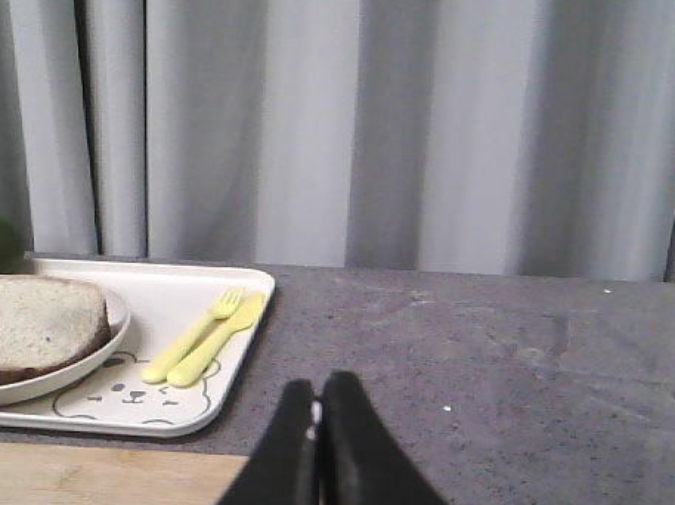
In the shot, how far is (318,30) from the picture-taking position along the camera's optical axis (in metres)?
0.719

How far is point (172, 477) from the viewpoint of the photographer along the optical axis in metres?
0.437

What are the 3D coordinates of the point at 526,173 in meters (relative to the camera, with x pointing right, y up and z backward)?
(0.190, 0.080, -0.736)

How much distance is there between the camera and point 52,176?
0.769m

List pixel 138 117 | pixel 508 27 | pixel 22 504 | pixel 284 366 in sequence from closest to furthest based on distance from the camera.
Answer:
pixel 22 504, pixel 284 366, pixel 508 27, pixel 138 117

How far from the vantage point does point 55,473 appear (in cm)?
44.0

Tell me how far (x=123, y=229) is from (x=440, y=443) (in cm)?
44.7

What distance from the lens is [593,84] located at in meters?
0.727

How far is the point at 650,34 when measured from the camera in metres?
0.687

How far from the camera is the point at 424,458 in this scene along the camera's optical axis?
486 millimetres

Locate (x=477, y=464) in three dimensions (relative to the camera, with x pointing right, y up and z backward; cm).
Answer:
(9.1, -13.8, -48.2)

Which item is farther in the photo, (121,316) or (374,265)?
(374,265)

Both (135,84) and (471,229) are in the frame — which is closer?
(135,84)

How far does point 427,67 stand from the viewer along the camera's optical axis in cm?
74.0

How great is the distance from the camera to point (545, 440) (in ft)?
1.663

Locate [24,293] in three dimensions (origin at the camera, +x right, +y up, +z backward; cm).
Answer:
(-24.8, -3.2, -57.3)

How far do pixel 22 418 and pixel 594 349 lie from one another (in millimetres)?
450

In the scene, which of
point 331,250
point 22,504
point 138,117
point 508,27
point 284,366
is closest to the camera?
point 22,504

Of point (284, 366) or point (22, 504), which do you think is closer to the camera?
point (22, 504)

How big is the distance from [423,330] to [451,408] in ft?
0.394

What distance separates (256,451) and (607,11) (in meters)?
0.712

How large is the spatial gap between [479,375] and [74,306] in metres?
0.322

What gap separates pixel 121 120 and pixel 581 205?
48.6 centimetres
